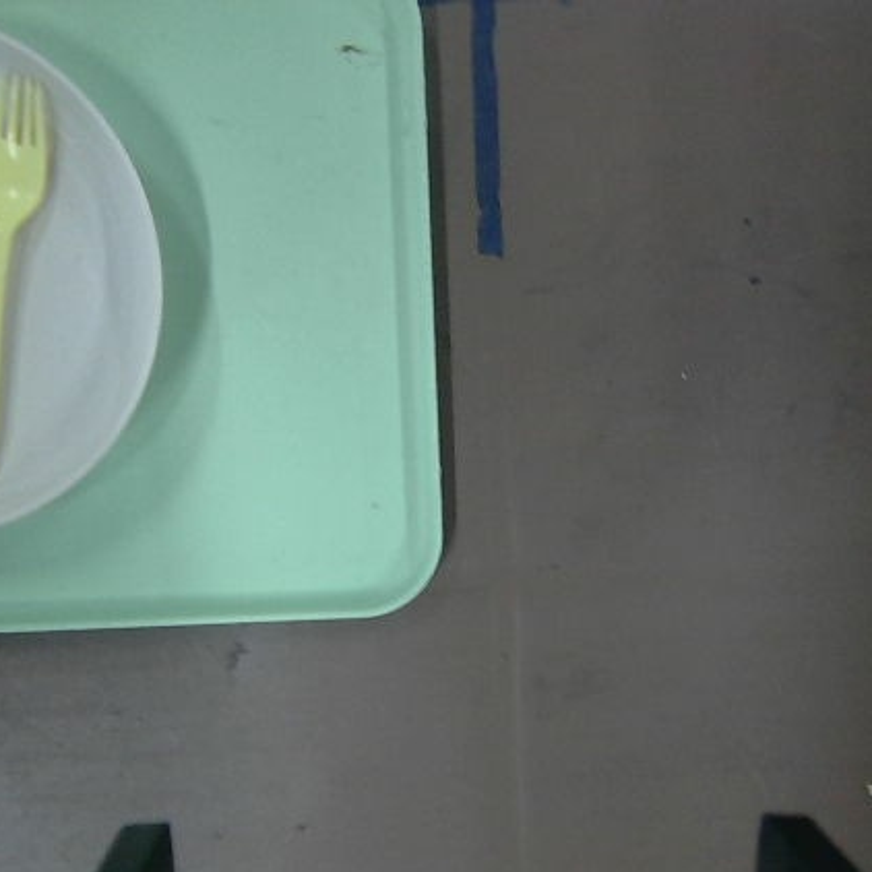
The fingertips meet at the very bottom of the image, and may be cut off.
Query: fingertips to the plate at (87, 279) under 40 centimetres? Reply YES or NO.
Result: YES
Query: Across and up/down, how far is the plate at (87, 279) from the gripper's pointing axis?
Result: 13.6 centimetres left, 12.2 centimetres up
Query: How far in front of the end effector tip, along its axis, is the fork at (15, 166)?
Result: 23.2 centimetres
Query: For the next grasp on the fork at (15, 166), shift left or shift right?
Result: Left
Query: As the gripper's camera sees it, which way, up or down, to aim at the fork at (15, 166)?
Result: Up
